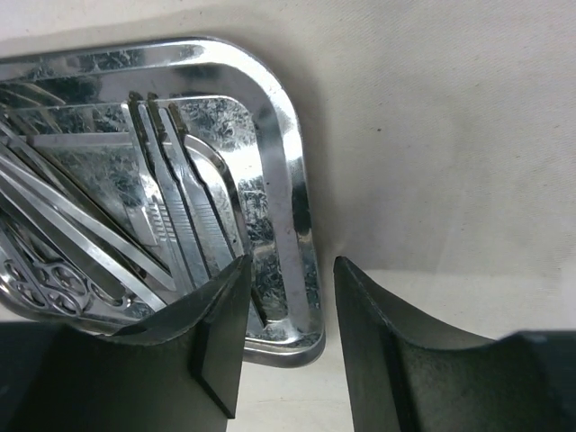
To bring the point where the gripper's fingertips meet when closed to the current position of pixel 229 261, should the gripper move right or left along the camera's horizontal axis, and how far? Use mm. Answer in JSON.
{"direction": "left", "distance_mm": 30}

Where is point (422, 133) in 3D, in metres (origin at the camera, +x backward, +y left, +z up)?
(-0.118, -0.043, 0.030)

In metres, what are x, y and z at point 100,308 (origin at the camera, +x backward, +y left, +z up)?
(-0.227, 0.126, -0.056)

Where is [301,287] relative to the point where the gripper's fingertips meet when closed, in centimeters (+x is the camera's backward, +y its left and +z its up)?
(-1.7, -0.4, -1.3)

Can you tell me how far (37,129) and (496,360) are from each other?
0.195 metres

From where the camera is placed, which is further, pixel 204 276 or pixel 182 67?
pixel 204 276

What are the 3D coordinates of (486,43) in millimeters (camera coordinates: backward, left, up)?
(-100, -55, 51)

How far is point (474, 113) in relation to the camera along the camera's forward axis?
11.1cm

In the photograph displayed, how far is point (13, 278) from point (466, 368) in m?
0.288

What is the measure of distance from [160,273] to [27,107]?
97mm

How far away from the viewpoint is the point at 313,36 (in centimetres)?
11.1

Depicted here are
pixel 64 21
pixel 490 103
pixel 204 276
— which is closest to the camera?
pixel 490 103

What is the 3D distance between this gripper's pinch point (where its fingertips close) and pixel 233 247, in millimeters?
32

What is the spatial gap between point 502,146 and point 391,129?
3.5 cm

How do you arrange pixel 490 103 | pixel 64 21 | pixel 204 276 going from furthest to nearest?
1. pixel 204 276
2. pixel 64 21
3. pixel 490 103

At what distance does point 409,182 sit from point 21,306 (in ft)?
0.918

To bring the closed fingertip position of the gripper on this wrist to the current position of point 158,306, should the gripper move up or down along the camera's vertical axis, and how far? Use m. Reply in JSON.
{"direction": "down", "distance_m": 0.031}

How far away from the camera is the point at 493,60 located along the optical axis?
0.334ft

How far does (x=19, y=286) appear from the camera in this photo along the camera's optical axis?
24.0 cm

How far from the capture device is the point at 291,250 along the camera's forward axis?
0.156m

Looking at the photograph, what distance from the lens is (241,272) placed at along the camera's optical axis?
0.410 feet

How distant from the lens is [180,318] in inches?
3.25

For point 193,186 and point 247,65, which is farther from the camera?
point 193,186

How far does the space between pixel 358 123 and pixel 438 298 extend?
8.4cm

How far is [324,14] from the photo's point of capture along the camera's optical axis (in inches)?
4.22

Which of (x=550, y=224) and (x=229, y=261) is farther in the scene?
(x=229, y=261)

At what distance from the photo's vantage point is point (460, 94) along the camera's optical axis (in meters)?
0.109
